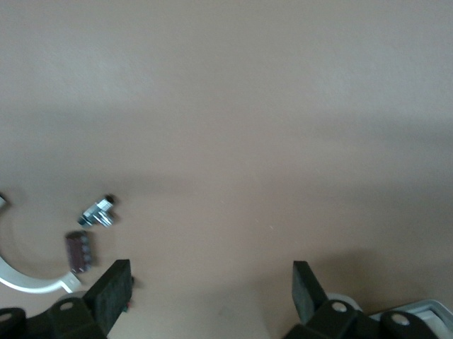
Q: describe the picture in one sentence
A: Black gripper fingers reach in from the bottom over a plain beige surface, with a shiny metal fitting, a small dark brown piece and a curved white part at the left.
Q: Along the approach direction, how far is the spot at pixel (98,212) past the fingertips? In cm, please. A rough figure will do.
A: Along the gripper's pointing direction, the spot at pixel (98,212) lies ahead of the fingertips by 24 cm.
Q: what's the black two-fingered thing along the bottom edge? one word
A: Gripper
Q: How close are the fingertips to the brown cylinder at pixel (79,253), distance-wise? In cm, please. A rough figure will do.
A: Measured at the fingertips, my distance to the brown cylinder at pixel (79,253) is 34 cm.
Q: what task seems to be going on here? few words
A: Probably picking up small items
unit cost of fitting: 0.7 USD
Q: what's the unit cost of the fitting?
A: 0.7 USD
